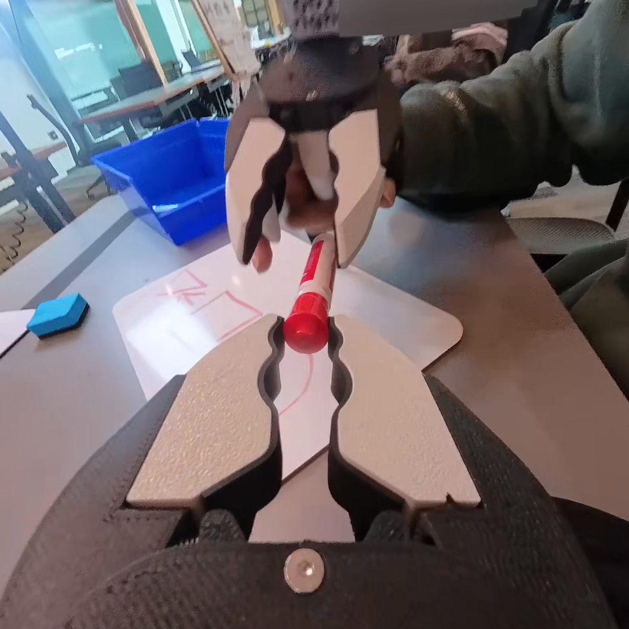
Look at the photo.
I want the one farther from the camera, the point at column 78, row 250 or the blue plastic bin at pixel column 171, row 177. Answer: the blue plastic bin at pixel column 171, row 177
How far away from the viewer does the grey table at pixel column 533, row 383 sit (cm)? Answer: 21.0 cm
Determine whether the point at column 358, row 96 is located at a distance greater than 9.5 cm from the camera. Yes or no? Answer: yes
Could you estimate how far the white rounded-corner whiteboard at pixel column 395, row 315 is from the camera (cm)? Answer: 28.4 cm
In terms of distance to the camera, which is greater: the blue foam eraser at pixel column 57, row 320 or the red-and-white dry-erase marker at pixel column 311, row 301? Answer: the blue foam eraser
